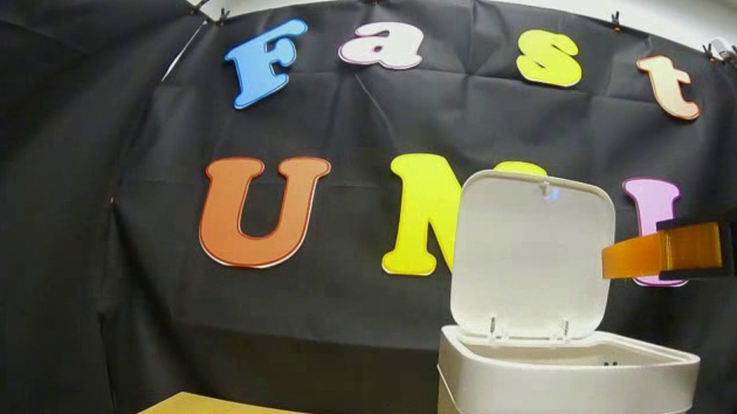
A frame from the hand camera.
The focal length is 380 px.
If I'm looking through this camera, how far away is the spot at pixel (573, 151)? Tell me briefly.
=> The camera is 76.0 centimeters from the spot at pixel (573, 151).
If I'm looking through this camera, how far away is the spot at pixel (517, 350)? Tell me briefly.
=> The camera is 32.7 centimeters from the spot at pixel (517, 350).
If I'm looking through this camera, how far away is the spot at pixel (734, 366)? Tell me briefly.
=> The camera is 47.5 centimeters from the spot at pixel (734, 366).
If I'm looking through this camera, how far away is the spot at pixel (461, 319)? Tell me briefly.
=> The camera is 34.8 centimeters from the spot at pixel (461, 319).
If I'm looking through this camera, how far away is the spot at pixel (617, 133)? Tell me briefly.
=> The camera is 76.2 centimeters from the spot at pixel (617, 133).
If I'm looking through this camera, how far away is the spot at pixel (628, 373)? Tell me briefly.
=> The camera is 16.3 centimeters from the spot at pixel (628, 373).
